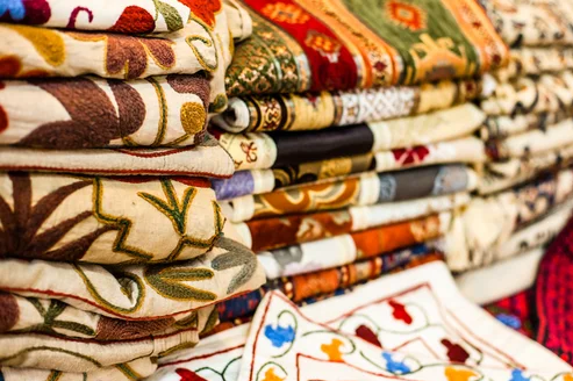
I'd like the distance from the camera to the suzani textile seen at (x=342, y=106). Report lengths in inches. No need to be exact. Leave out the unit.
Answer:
59
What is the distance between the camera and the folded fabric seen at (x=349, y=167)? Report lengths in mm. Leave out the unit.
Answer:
1554
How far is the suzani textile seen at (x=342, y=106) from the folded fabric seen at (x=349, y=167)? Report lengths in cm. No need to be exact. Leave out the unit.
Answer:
10
